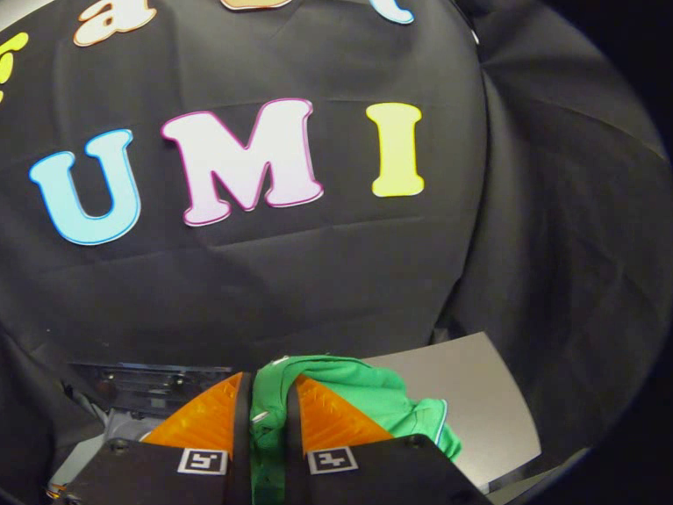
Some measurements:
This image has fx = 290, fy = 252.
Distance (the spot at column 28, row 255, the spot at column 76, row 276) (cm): 20.0
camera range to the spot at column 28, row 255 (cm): 48.0
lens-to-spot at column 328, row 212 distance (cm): 77.0
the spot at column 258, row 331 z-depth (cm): 87.6
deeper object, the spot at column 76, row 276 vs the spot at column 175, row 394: spot at column 76, row 276
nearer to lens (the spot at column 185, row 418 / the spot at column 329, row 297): spot at column 185, row 418
